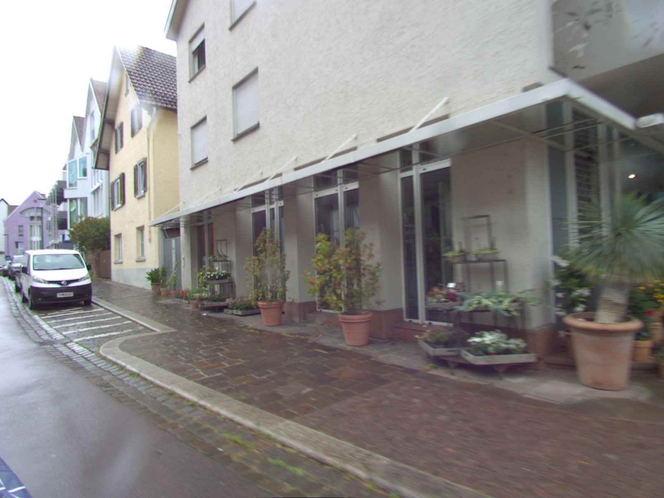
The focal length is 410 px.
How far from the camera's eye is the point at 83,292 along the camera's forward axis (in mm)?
12451

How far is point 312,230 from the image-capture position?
856 cm

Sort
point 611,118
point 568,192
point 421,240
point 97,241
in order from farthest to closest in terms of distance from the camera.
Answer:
1. point 97,241
2. point 421,240
3. point 568,192
4. point 611,118

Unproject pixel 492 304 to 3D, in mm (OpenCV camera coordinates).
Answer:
(1700, 576, 4503)

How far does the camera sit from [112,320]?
1041 cm

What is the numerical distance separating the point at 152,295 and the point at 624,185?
14404 millimetres

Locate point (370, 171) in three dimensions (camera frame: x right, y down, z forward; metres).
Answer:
(0.61, -1.21, 6.70)

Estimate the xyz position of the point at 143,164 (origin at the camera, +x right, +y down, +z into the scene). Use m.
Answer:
(-8.22, -3.59, 17.59)

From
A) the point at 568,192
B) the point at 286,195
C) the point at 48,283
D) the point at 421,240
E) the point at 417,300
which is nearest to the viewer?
the point at 568,192

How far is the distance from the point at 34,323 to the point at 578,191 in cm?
1212

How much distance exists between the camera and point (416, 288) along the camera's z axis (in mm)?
6867

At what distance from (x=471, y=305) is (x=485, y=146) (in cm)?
192

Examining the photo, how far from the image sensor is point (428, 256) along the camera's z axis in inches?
257

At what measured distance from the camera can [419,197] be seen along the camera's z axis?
650cm

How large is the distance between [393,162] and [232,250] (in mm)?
5248

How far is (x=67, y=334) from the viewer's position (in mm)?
8811

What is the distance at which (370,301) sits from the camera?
21.6 ft

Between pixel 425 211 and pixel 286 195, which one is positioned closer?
pixel 425 211

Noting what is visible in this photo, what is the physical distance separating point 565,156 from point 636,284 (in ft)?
6.94

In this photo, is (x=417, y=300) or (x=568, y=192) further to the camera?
(x=417, y=300)

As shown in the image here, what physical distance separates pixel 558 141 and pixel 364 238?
2812 mm

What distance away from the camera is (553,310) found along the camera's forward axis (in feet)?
16.4

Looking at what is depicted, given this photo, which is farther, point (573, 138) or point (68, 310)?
point (68, 310)
